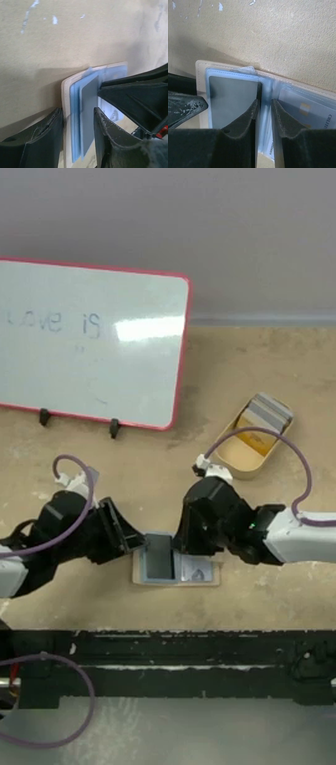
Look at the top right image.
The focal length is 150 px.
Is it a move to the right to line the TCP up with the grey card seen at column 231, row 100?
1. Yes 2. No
2

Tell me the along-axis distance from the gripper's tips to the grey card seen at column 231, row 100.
0.3 in

